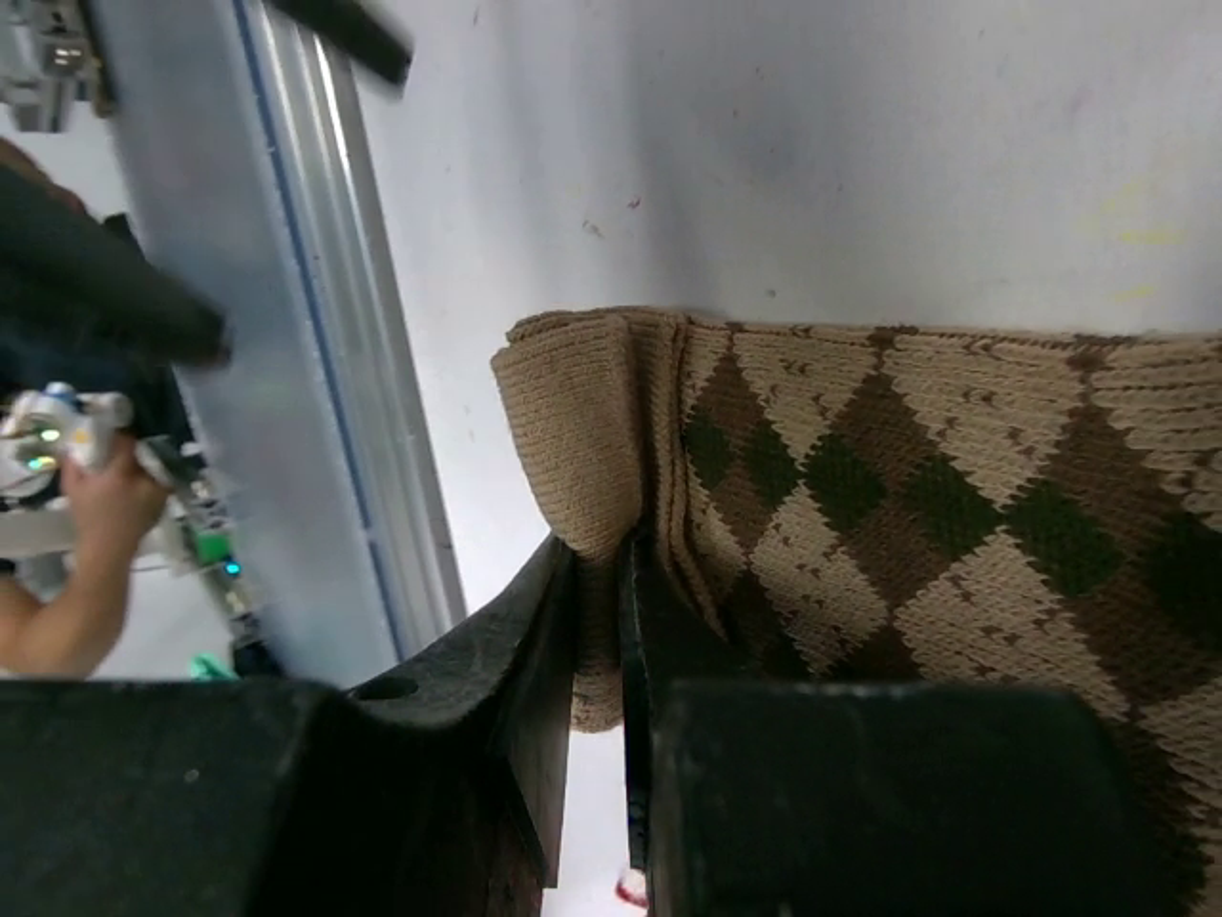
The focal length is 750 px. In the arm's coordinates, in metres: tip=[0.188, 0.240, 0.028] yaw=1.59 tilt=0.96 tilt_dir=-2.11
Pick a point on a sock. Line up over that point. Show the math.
Sock: pixel (896, 497)
Spot straight below the gripper: (669, 518)
Gap right in the image ≈ 0.057 m
Gap up in the image ≈ 0.031 m
Image right, in the arm's axes = (cos(yaw), sin(yaw)) = (cos(1.59), sin(1.59)) = (-0.019, 1.000)
Image up, in the arm's axes = (-sin(yaw), cos(yaw)) = (-1.000, -0.019)
Move = gap right × image right + gap up × image up = 0.057 × (-0.019, 1.000) + 0.031 × (-1.000, -0.019) = (-0.032, 0.056) m
Target = tip + move = (0.188, 0.240) + (-0.032, 0.056) = (0.156, 0.296) m
Distance to move = √((-0.032)² + 0.056²) = 0.064 m
Already lined up (within 0.02 m)? 0.064 ≥ 0.02, so no
